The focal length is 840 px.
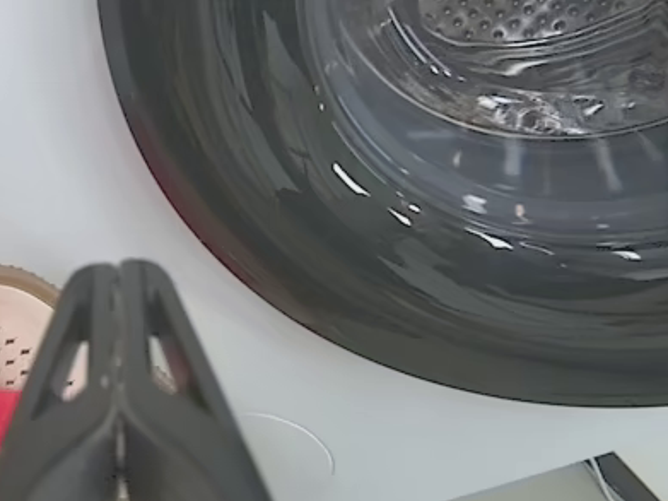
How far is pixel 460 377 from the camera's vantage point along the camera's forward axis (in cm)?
56.6

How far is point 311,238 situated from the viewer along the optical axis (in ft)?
1.76

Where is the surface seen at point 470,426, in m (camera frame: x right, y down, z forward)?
(0.095, 0.126, 0.653)

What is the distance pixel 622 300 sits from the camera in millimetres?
556

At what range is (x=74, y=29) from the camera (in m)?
0.51

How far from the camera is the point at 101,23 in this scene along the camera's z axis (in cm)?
48.7

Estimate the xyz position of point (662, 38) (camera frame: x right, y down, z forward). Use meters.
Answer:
(0.179, -0.120, 0.518)

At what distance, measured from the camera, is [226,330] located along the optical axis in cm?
63.0

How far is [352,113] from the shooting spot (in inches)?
20.56

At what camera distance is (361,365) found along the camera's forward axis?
629 mm

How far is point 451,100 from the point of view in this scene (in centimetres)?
54.1

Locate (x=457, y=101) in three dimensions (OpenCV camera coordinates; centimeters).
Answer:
(7.2, -9.2, 54.3)
